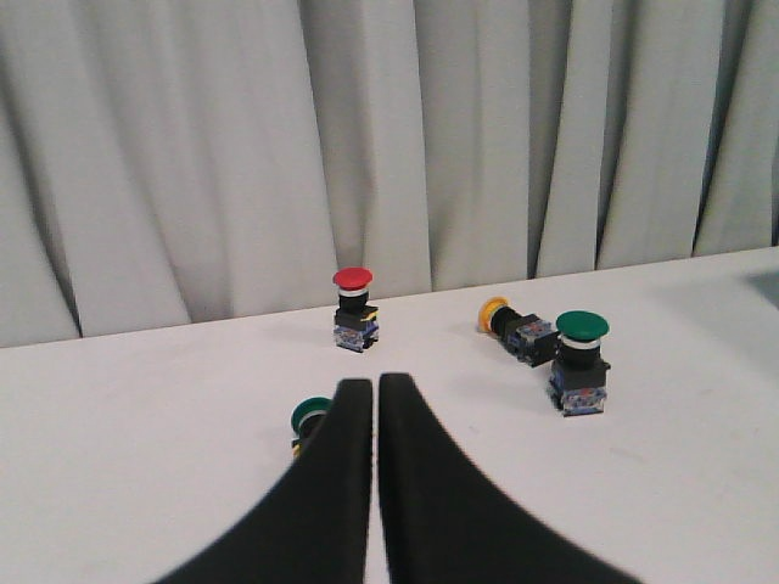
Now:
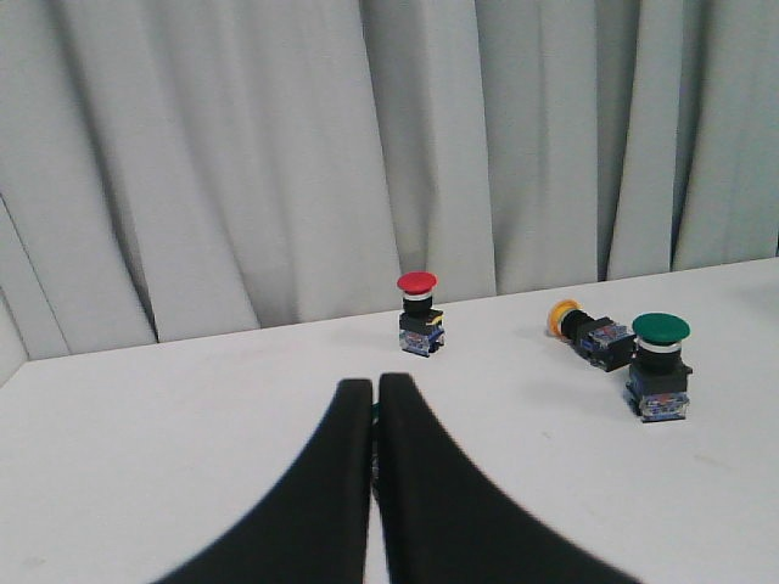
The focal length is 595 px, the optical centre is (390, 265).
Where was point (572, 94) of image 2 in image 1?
[506, 97]
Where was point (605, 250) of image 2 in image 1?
[535, 248]
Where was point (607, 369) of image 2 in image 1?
[533, 364]
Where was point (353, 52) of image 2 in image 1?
[290, 46]
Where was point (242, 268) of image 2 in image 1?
[174, 261]
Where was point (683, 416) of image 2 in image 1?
[601, 410]
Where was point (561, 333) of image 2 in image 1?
[491, 330]
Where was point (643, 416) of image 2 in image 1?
[564, 410]
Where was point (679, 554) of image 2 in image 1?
[592, 541]
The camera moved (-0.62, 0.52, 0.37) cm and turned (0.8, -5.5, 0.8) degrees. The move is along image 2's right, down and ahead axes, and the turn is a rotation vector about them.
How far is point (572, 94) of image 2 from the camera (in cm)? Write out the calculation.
Match in image 1: (506, 97)
Lens distortion: small
Corrected for the turn = (506, 97) rotated by (-0.8, 5.5, -0.8) degrees = (564, 100)
Shift in x = 564 − 572 = -8 px, too small to triangulate
Estimated depth ≈ 59.3 cm
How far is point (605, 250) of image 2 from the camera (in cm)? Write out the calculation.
Match in image 1: (535, 248)
Lens distortion: small
Corrected for the turn = (535, 248) rotated by (-0.8, 5.5, -0.8) degrees = (597, 253)
Shift in x = 597 − 605 = -8 px, too small to triangulate
Estimated depth ≈ 69.4 cm
